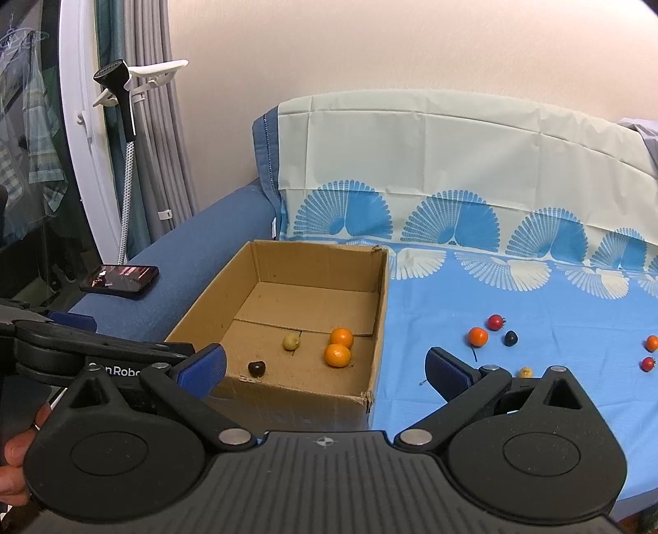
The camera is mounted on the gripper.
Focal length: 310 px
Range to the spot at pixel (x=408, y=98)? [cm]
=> 68.1 cm
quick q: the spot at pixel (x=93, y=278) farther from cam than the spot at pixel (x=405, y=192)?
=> no
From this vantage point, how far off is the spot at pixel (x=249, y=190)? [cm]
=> 87.2 cm
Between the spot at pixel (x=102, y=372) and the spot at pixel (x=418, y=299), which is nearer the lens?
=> the spot at pixel (x=102, y=372)
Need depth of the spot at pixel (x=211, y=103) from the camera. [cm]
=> 96.3 cm
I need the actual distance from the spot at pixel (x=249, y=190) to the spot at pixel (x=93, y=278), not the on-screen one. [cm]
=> 53.5 cm
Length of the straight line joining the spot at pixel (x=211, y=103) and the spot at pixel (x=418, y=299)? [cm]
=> 99.1 cm
